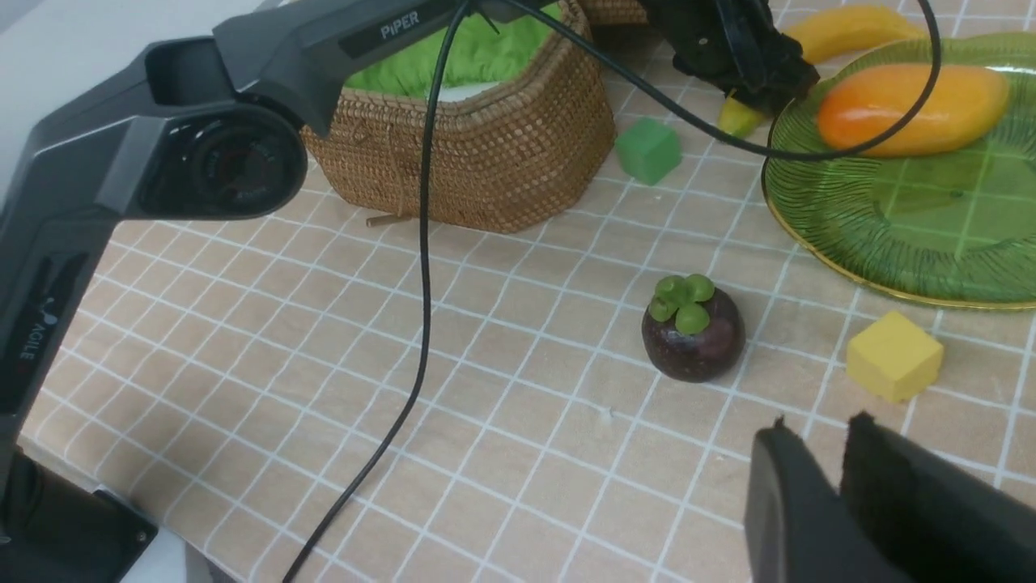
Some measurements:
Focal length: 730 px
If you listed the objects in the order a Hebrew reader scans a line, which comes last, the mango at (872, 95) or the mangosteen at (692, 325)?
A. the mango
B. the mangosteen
B.

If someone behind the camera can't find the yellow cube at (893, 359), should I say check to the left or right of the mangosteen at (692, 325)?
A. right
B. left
A.

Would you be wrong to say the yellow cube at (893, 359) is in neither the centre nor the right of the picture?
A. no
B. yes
B.

